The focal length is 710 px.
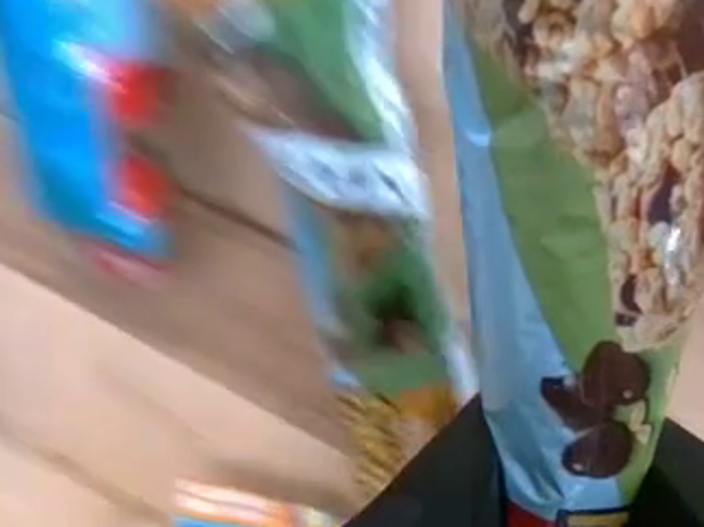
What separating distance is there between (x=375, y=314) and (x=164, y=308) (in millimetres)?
61

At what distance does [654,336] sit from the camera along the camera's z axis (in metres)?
0.063

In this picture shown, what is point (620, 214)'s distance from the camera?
0.187 feet

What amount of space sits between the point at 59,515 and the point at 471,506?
17.3cm

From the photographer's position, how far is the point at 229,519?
6.80 inches

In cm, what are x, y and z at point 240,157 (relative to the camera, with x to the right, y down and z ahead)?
(-2.2, -2.2, 15.5)

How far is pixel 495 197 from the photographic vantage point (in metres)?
0.063

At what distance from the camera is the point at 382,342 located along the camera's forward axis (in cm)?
13.5

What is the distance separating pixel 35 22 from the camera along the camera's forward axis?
0.450ft

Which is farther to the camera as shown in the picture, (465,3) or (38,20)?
(38,20)

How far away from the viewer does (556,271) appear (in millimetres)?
61

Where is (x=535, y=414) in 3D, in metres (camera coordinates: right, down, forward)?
(0.019, 0.015, 0.070)

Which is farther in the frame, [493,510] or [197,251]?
[197,251]

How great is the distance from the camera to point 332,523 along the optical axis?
16.8 centimetres

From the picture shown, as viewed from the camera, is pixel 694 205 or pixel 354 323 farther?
pixel 354 323

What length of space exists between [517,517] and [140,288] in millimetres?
120

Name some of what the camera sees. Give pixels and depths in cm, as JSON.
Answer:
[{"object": "granola bar", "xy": [591, 162], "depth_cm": 5.6}]

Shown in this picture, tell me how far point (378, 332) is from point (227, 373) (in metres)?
0.051
